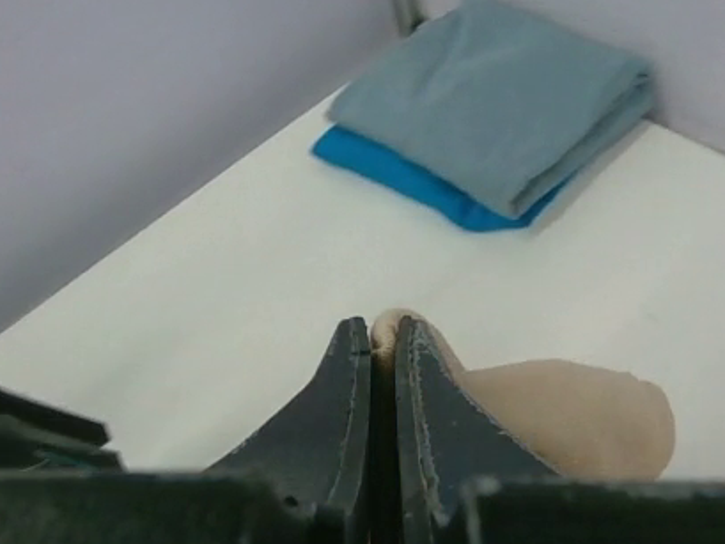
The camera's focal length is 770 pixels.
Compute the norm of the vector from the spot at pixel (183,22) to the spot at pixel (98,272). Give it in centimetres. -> Approximately 26.7 centimetres.
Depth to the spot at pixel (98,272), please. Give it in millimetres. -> Approximately 781 millimetres.
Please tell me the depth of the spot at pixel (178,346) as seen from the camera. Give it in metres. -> Approximately 0.690 metres.
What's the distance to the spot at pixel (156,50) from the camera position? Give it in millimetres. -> Approximately 778 millimetres.
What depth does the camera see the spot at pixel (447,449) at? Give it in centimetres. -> Approximately 8.3 centimetres.
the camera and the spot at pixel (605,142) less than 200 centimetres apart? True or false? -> True.
